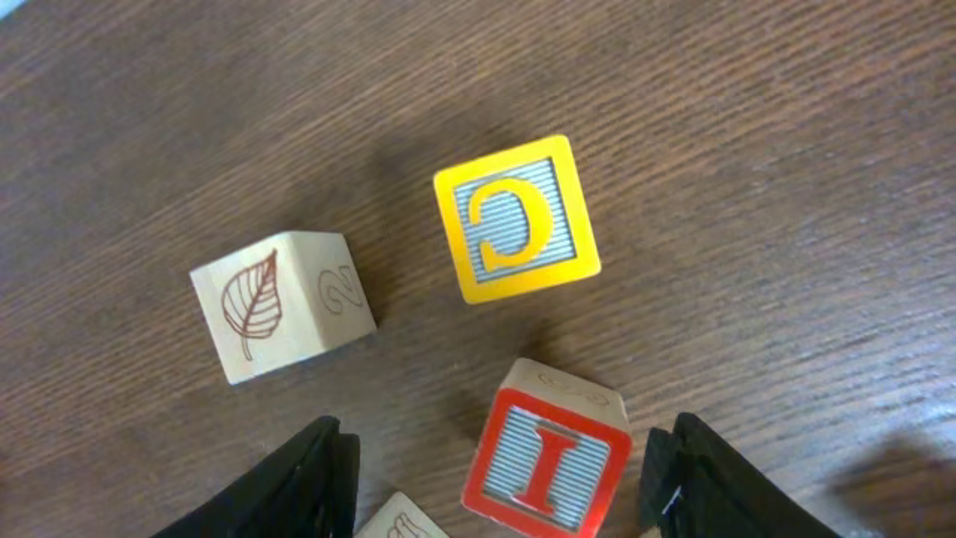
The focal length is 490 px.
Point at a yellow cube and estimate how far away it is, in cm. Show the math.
Location: (510, 195)
Edges: (498, 153), (534, 289)
Size in pixels = sqrt((534 - 498)^2 + (289 - 153)^2) = 141 px
Physical size: about 3.0 cm
Distance = focal length * physical size / size in pixels = 490 * 3.0 / 141 = 10.4 cm
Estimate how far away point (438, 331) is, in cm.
14.2
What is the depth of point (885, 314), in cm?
11.8
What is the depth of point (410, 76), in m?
0.140
